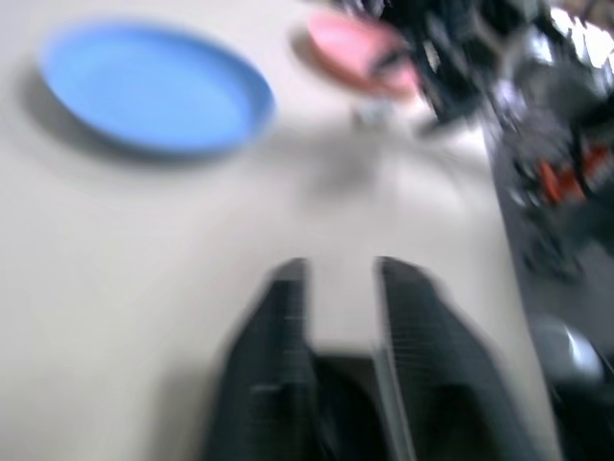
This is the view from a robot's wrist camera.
The camera depth at the spot at (x=380, y=189) is 36.5 cm.
A string stretched from the spot at (x=583, y=131) to the spot at (x=56, y=90) would measure 44.3 cm.
In camera coordinates, the spot at (x=196, y=99) has a depth of 35.6 cm.
The front-to-back separation from the spot at (x=56, y=90) back to the spot at (x=477, y=165) is 19.2 cm.
The spot at (x=442, y=110) sits 32.8 cm from the camera.
From the lens, the spot at (x=583, y=131) is about 34.1 cm away.
As the crow flies, the spot at (x=477, y=165) to the spot at (x=196, y=99) is 33.8 cm.
